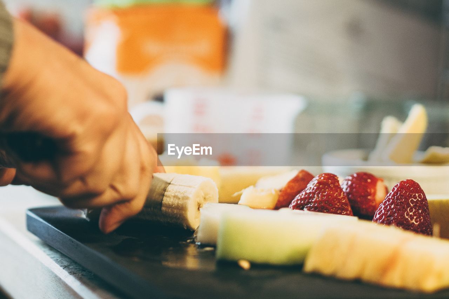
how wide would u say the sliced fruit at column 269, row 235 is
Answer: 3 cm
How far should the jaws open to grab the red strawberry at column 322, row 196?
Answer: 3 cm
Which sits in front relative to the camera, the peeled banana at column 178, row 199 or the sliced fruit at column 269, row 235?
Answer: The sliced fruit
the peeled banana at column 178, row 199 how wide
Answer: 3 cm
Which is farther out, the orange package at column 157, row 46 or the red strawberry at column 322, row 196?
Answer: The orange package
